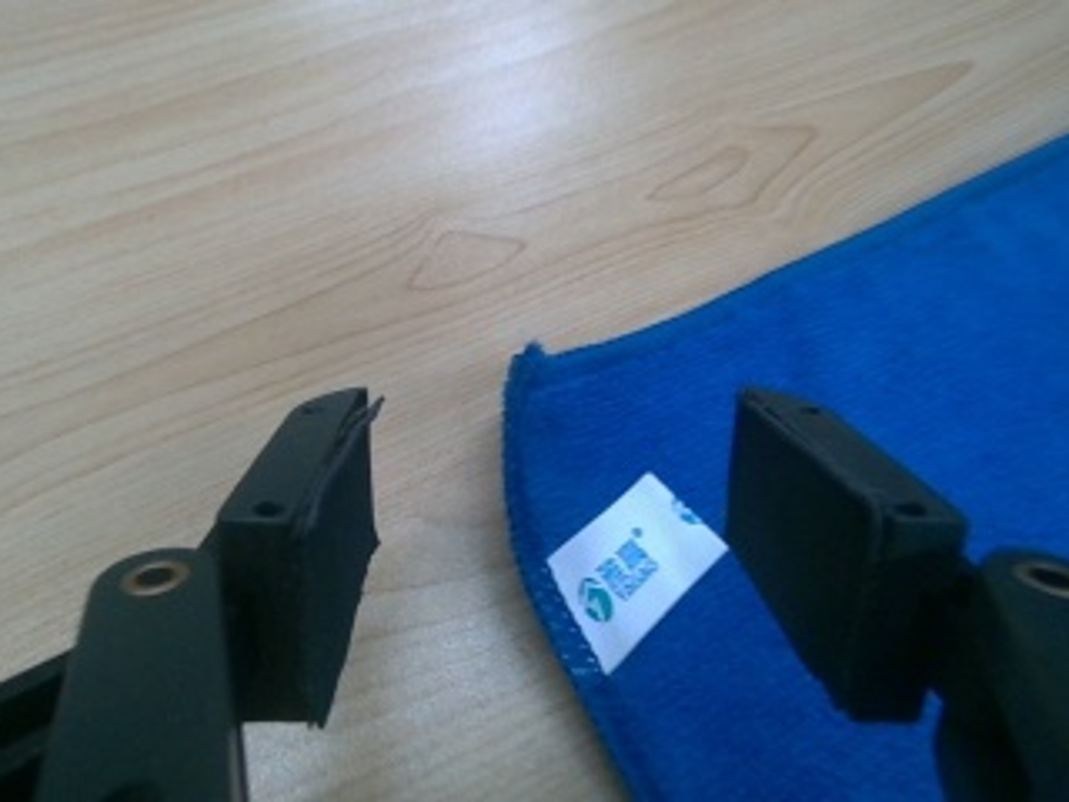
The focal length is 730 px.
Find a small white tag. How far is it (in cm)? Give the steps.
Position in the image: (639, 556)
Edge pixels: (585, 528), (667, 611)
Size in the image = √((667 - 585)² + (611 - 528)²) = 117 px
True size ≈ 2.1 cm
Distance from the camera = focal length · true size / size in the image = 730 · 2.1 / 117 = 13.1 cm
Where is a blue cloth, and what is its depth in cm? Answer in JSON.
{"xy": [977, 325], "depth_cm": 17.1}
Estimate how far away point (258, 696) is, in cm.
7.0
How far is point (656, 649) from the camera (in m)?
0.13
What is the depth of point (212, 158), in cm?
18.5
